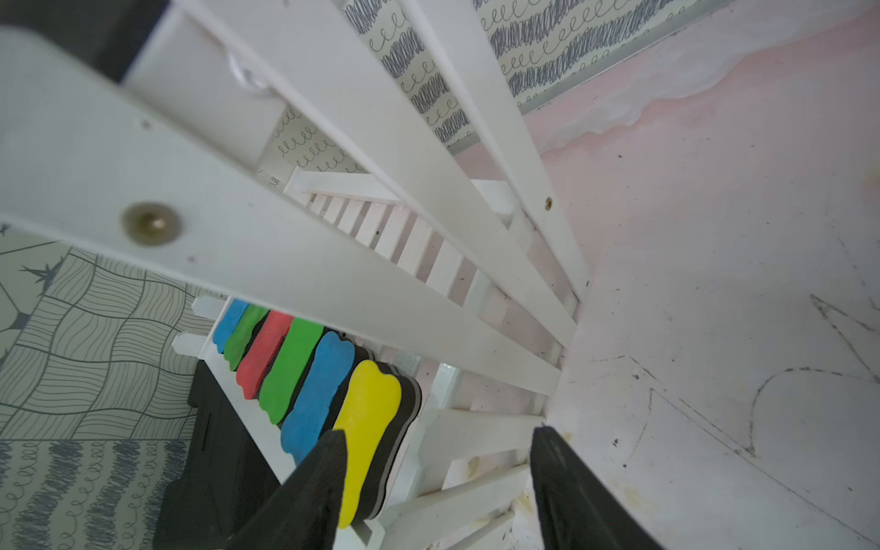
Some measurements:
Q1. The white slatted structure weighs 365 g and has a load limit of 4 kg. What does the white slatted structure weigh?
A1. 365 g

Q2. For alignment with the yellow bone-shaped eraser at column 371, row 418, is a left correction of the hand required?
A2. yes

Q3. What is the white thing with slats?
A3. A white slatted rack

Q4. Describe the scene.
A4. A tilted close-up shows a white slatted structure holding a row of colorful bone-shaped pieces with dark backing. It stands on a pale, marked surface, with patterned fabric behind it and two dark gripper fingers at the bottom edge.

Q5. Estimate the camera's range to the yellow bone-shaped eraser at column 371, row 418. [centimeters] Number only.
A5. 16.0

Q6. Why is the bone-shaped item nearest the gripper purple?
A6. It isn't purple; the bone-shaped item nearest the gripper is yellow.

